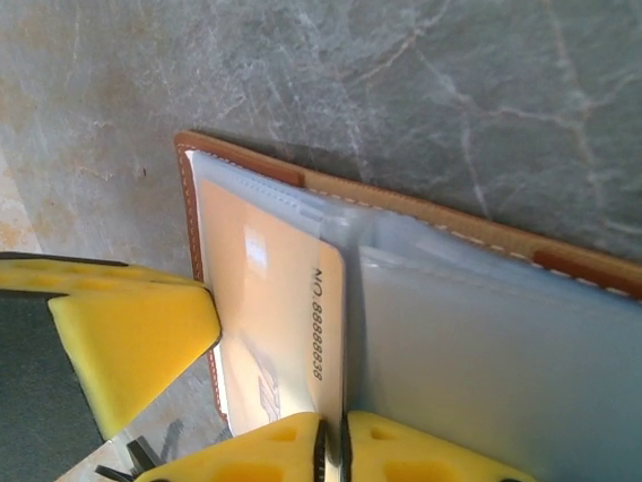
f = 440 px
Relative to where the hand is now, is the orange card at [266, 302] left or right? I'd say left.
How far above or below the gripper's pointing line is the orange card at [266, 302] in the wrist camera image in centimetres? A correction of 2 cm up.
